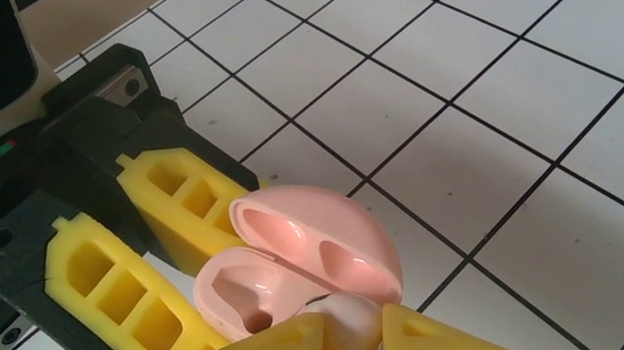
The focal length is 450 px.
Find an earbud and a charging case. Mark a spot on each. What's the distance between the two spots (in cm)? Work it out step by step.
Earbud: pixel (353, 330), depth ≈ 8.8 cm
Charging case: pixel (316, 244), depth ≈ 10.6 cm
Gap across the image ≈ 1.6 cm
Depth gap = 10.6 - 8.8 = 1.8 cm
Distance = sqrt(gap across the image^2 + depth gap^2) = sqrt(1.6^2 + 1.8^2) = 2.4 cm
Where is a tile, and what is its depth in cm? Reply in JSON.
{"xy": [610, 30], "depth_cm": 39.3}
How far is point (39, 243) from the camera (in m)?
0.110
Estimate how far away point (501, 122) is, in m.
0.363
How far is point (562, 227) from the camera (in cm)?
30.4
